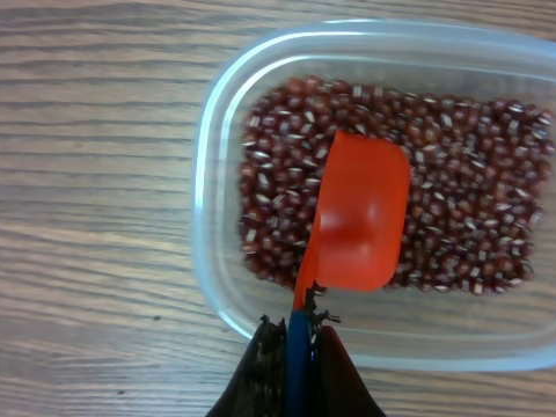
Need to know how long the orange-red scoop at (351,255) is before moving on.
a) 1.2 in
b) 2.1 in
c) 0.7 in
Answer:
b) 2.1 in
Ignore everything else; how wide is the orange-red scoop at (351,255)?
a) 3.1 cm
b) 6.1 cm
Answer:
a) 3.1 cm
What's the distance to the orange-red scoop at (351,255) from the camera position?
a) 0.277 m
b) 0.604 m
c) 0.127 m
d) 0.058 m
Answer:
c) 0.127 m
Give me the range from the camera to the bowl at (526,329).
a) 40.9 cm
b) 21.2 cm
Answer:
b) 21.2 cm
